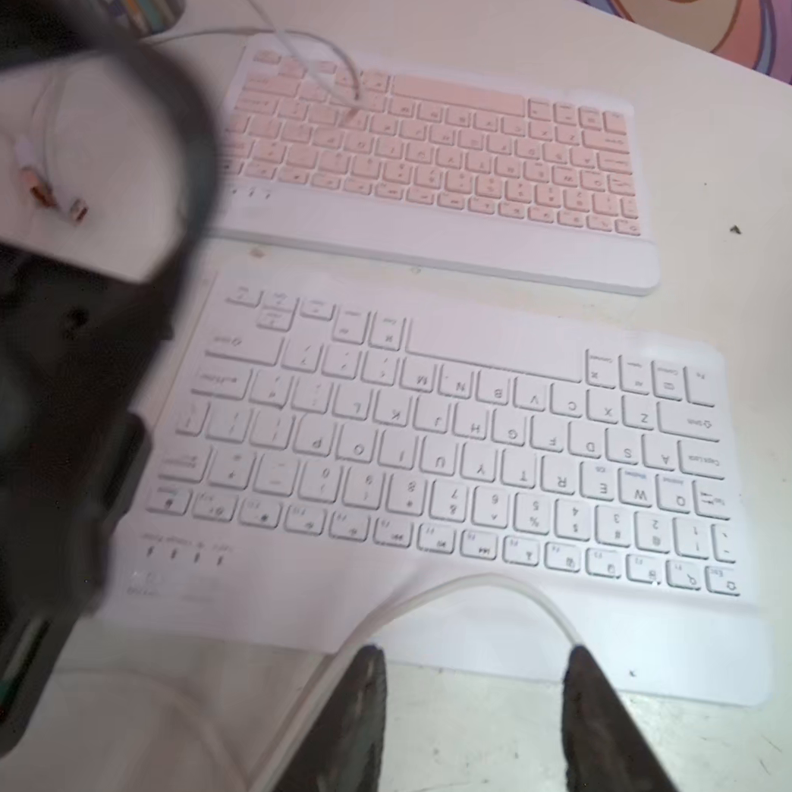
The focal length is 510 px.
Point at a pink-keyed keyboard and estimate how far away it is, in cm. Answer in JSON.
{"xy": [438, 143], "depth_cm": 29.6}
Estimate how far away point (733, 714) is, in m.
0.188
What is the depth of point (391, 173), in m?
0.279
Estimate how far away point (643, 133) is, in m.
0.331
